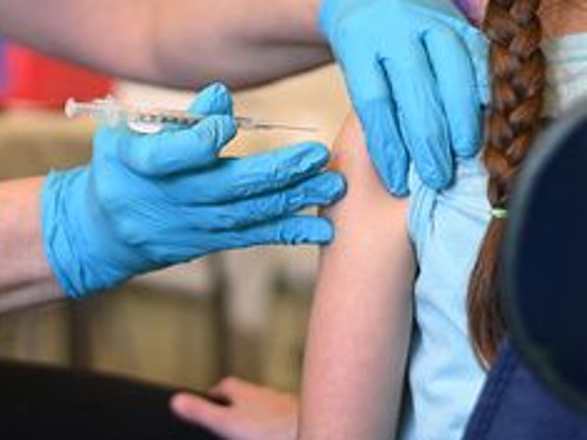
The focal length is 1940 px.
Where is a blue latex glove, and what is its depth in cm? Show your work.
Pixel: (178, 198)
Edge pixels: (43, 226), (340, 176)
Apparent size = √((340 - 43)² + (226 - 176)²) = 301 px
Real size ≈ 16.9 cm
Distance from the camera = focal length · real size / apparent size = 1940 · 16.9 / 301 = 108.9 cm
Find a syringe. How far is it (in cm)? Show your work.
Pixel: (161, 116)
Edge pixels: (66, 106), (315, 128)
Apparent size = √((315 - 66)² + (128 - 106)²) = 250 px
Real size ≈ 14.3 cm
Distance from the camera = focal length · real size / apparent size = 1940 · 14.3 / 250 = 111.0 cm
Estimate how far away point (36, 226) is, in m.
1.120
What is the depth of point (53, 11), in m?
1.500
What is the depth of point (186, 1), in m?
1.437
